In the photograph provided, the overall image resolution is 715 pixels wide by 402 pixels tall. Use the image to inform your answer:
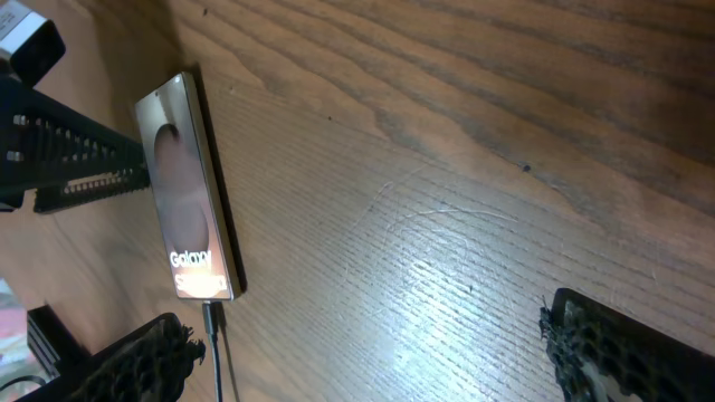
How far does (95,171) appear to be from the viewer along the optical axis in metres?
0.229

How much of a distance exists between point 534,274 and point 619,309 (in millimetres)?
32

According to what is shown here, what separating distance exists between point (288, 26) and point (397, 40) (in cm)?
7.0

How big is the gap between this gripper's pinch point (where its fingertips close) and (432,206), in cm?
9.3

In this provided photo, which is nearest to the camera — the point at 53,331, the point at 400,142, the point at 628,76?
the point at 628,76

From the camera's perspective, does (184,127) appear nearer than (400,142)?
No

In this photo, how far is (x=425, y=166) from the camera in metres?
0.173

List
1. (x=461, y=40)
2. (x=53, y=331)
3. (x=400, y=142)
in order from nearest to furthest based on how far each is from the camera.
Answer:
1. (x=461, y=40)
2. (x=400, y=142)
3. (x=53, y=331)

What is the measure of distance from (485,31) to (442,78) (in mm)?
25

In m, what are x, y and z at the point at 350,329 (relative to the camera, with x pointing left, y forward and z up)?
(0.002, 0.211, -0.076)

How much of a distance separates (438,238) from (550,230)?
0.158 ft

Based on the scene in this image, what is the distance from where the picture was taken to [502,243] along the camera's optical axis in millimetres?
159

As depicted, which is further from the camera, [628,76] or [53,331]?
[53,331]

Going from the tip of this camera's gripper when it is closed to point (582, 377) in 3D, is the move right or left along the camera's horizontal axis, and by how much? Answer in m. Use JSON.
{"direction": "right", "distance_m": 0.045}

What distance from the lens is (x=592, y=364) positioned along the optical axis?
0.071 meters

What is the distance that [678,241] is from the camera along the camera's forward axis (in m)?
0.126

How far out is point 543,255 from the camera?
0.494 feet

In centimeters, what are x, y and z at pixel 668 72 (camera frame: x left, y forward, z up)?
(-10.7, 12.2, 4.3)

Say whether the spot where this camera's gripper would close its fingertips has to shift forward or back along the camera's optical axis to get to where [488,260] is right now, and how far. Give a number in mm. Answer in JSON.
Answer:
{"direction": "forward", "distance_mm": 68}

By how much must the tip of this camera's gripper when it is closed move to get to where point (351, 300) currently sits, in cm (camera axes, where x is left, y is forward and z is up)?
(0.1, 11.3, -2.4)

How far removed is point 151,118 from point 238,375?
0.206 metres

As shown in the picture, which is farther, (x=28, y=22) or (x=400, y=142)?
(x=28, y=22)

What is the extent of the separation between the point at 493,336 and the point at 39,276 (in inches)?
23.30

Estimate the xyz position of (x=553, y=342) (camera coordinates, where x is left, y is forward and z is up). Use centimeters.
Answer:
(-4.5, 8.0, -3.2)

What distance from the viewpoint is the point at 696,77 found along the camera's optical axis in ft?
0.388

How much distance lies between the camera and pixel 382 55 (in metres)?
0.176

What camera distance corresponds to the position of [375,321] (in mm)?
201
